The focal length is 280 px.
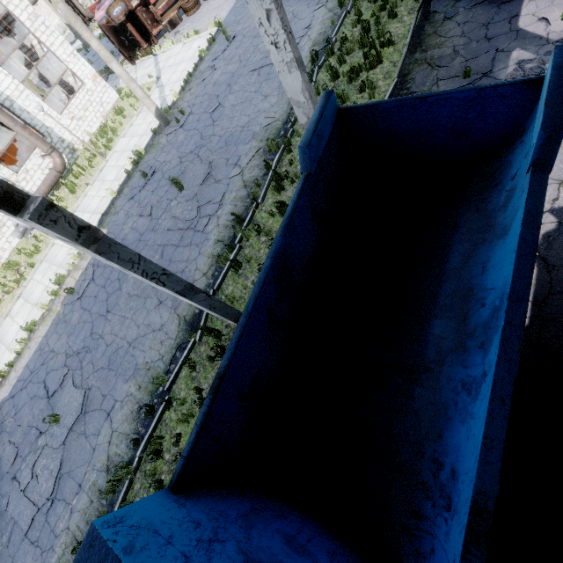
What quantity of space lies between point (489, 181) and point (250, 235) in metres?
5.79

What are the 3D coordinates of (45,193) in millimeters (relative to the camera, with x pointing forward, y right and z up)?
(16625, -13949, 5221)

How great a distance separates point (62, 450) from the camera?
827cm

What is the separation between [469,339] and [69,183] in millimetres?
21687

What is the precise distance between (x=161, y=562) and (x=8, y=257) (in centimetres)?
2124

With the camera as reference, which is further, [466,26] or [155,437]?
[466,26]

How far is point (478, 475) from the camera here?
210cm

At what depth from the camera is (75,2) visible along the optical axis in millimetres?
33375

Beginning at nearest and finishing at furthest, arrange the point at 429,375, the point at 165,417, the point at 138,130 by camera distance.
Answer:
the point at 429,375, the point at 165,417, the point at 138,130

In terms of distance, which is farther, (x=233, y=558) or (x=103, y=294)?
(x=103, y=294)

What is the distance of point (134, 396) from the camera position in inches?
311

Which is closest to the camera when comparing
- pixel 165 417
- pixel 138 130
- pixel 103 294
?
pixel 165 417

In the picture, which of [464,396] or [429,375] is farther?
[429,375]

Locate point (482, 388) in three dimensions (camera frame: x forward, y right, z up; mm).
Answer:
(2545, 1817, -966)

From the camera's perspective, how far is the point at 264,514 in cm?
319

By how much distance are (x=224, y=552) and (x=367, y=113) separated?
5631 mm

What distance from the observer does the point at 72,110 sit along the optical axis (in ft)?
58.9

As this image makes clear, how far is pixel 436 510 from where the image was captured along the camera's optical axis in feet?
8.67

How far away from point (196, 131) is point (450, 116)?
11624 millimetres

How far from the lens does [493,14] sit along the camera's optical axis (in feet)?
25.5

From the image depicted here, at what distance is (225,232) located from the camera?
350 inches

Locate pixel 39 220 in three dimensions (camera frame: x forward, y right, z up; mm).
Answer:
(3148, -2711, 684)

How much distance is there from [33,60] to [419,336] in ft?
96.2
